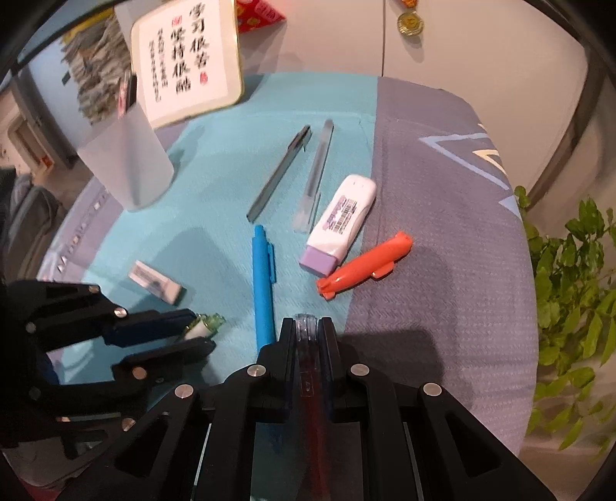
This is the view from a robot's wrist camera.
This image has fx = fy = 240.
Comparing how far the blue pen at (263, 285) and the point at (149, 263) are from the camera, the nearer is the blue pen at (263, 285).
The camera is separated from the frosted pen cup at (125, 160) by 14.9cm.
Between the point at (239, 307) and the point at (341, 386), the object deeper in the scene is the point at (239, 307).
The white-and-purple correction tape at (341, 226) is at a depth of 14.4cm.
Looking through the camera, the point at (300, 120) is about 23.5cm away.
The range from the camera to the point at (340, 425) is 10.3cm.
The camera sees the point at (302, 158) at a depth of 20.1cm.
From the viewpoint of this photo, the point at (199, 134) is 25.3cm away.
